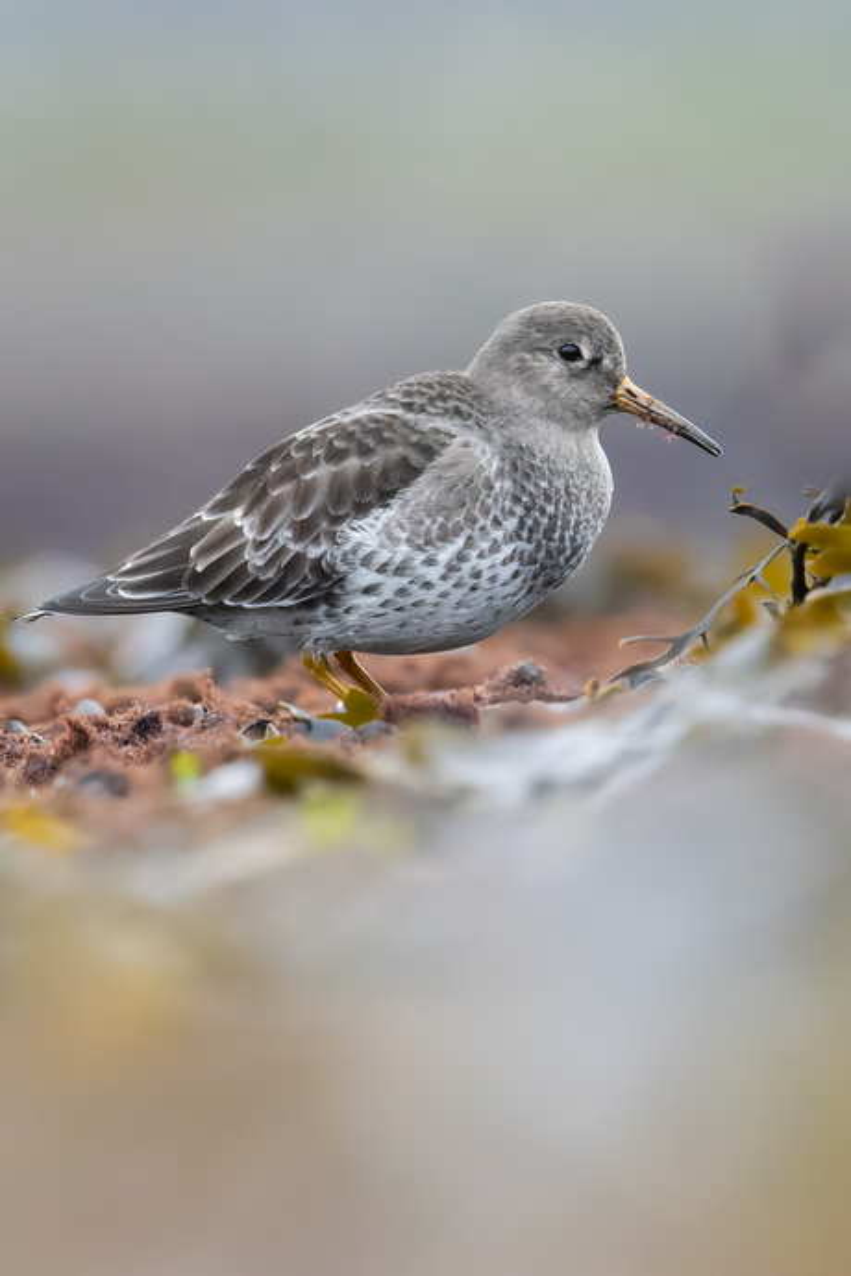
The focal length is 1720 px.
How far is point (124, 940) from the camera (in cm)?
28.9
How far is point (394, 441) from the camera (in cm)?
44.8
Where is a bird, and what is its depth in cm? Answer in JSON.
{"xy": [407, 507], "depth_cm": 43.3}
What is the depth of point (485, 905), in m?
0.290
